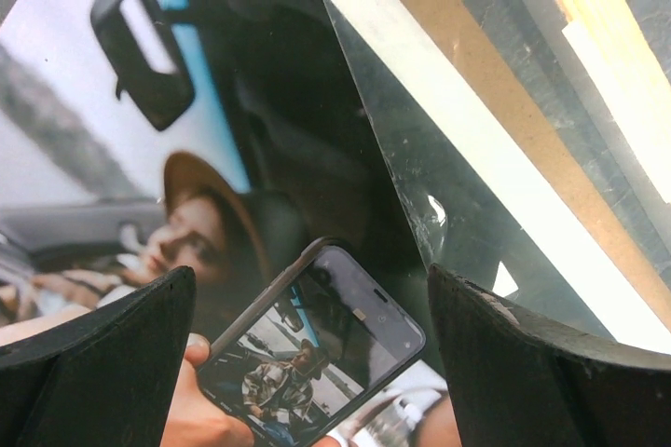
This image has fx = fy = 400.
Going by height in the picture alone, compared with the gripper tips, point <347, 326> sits lower.
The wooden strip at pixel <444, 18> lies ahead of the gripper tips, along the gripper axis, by 63 mm.
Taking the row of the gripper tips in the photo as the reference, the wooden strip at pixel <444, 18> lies above it.
